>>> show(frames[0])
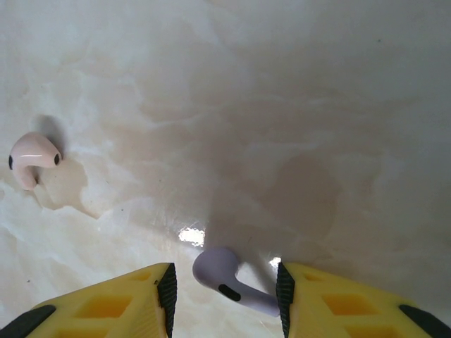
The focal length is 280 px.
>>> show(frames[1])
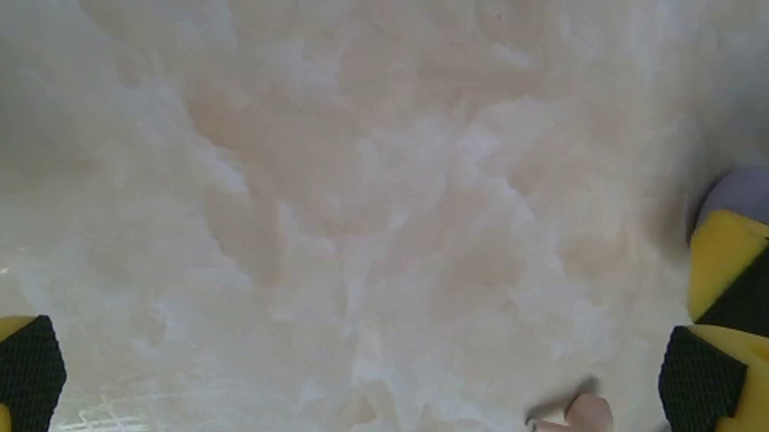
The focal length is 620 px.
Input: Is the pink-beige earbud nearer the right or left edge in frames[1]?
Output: right
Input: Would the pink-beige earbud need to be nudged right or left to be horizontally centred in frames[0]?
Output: right
